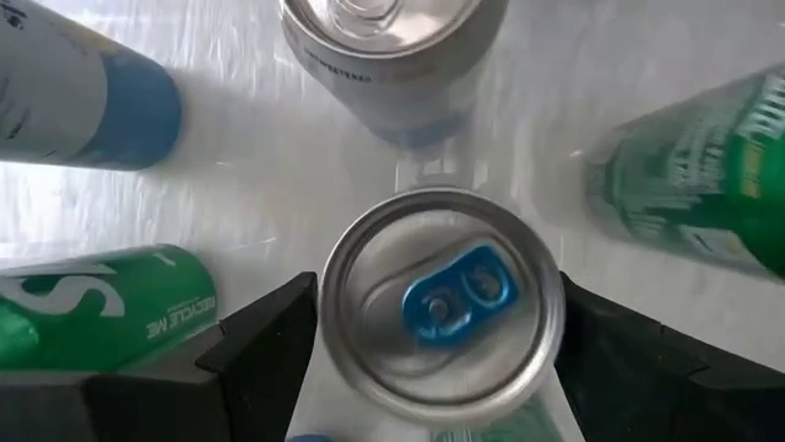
Trimming a strip off just one side edge, which side, right or left, would you crop to cut out the silver can near (386, 50) but keep the blue-and-white can near (74, 91)?
Answer: Right.
If a ripple spread out evenly in all directions from the camera, which object would it pass first, the silver can near (386, 50) or the blue-and-white can near (74, 91)?
Answer: The silver can.
Which half of the photo should I crop off to keep the blue-and-white can near (74, 91), right or left?
Answer: Right.
